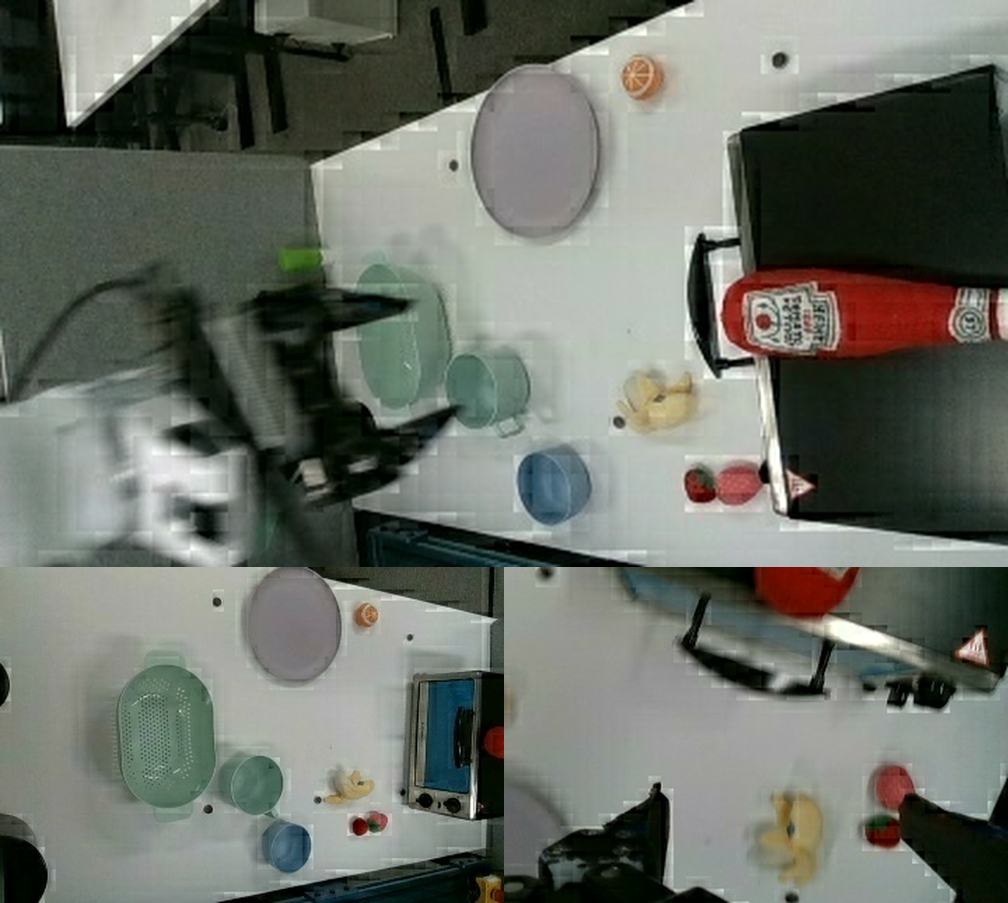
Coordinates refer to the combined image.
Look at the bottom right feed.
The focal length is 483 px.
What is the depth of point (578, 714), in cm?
56.2
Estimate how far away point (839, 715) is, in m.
0.582
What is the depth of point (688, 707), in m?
0.571
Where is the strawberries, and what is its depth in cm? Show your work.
Position in the image: (889, 803)
Edge pixels: (879, 798), (907, 772)
Size in pixels = sqrt((907 - 879)^2 + (798 - 772)^2) = 38 px
True size: about 4.4 cm
Distance from the camera = focal length * true size / size in pixels = 483 * 4.4 / 38 = 55.9 cm
